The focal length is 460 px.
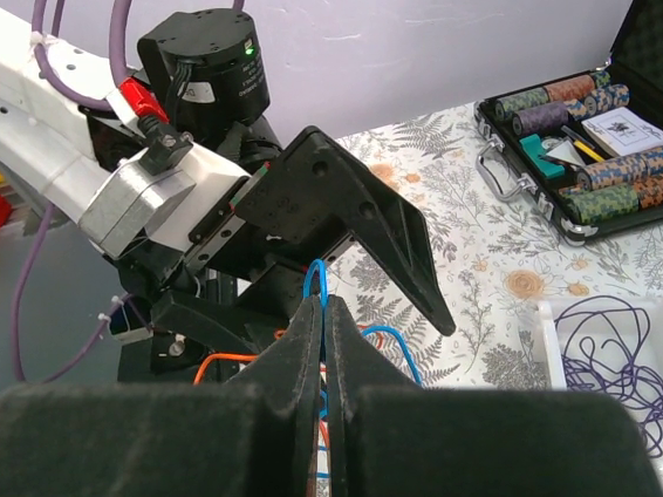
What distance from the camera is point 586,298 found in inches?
18.89

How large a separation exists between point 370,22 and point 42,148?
0.576 meters

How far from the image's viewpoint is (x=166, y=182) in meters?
0.208

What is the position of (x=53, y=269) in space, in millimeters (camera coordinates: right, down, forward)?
(-427, 31, 699)

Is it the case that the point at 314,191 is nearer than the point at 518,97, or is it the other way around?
the point at 314,191

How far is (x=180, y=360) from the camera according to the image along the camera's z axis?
1.771ft

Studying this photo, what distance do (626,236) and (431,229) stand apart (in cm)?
22.4

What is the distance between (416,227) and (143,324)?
44.2cm

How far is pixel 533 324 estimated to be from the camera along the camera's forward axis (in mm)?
484

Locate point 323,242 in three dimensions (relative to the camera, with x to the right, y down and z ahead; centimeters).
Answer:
(-0.5, -0.4, 27.4)

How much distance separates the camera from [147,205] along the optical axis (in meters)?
0.198

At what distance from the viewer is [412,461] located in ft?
0.102

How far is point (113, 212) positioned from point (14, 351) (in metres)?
0.526

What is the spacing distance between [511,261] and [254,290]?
1.210ft

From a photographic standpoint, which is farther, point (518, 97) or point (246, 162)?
point (518, 97)

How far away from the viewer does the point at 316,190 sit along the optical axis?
22.7 cm

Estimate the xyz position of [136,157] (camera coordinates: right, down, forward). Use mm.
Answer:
(-86, -40, 202)

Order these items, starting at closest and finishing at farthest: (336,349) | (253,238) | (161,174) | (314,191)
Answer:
1. (336,349)
2. (161,174)
3. (314,191)
4. (253,238)

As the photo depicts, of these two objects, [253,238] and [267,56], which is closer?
[253,238]

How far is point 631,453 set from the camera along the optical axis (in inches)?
1.25

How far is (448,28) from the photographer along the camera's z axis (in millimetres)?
737

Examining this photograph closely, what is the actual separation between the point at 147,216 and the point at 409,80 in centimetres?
68.2

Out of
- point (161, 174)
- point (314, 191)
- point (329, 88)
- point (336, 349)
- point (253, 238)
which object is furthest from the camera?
point (329, 88)
